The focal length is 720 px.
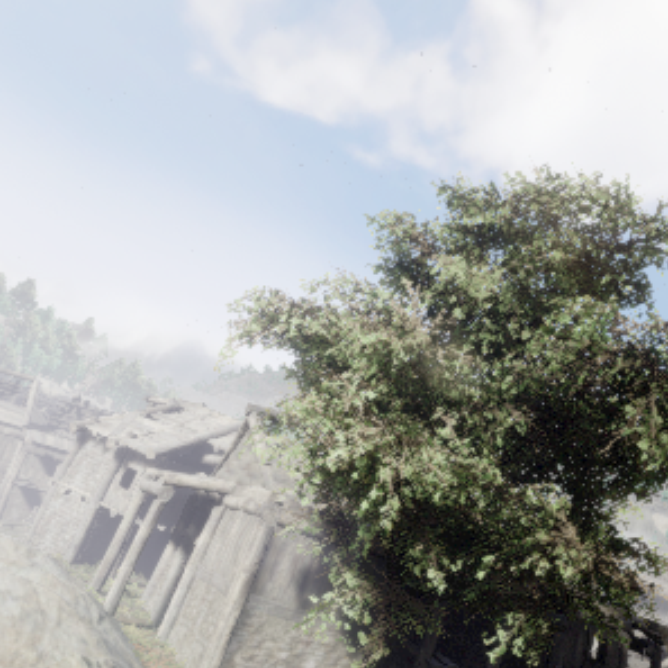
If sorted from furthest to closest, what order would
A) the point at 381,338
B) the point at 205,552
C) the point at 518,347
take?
the point at 205,552 > the point at 518,347 > the point at 381,338

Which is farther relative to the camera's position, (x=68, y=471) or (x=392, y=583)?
(x=68, y=471)

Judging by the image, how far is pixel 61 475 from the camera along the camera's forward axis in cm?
3388

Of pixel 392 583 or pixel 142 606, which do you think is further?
pixel 142 606

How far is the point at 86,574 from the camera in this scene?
29.1 metres

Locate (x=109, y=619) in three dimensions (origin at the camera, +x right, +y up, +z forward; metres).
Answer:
(-6.58, -8.48, 20.56)

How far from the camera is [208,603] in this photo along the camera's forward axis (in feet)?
69.1

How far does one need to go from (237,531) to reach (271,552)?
191 cm

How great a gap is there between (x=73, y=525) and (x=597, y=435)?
86.8ft

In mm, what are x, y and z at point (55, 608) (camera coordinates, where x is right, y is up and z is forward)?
(-6709, -6712, 17035)

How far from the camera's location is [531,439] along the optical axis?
1367cm

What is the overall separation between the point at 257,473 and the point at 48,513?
15.5 meters

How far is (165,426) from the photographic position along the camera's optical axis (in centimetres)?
3502

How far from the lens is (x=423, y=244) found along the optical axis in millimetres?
14716

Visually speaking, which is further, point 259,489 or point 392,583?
point 259,489

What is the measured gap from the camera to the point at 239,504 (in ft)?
73.2

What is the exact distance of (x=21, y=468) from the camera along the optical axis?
46333 millimetres

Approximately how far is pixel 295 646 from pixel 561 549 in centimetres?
1240

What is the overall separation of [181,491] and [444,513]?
81.3ft

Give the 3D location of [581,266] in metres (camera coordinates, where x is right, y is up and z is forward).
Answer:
(4.63, 1.16, 13.44)

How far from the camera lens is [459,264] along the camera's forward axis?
1406 cm

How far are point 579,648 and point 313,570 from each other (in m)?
10.6

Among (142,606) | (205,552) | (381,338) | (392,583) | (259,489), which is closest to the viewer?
(381,338)
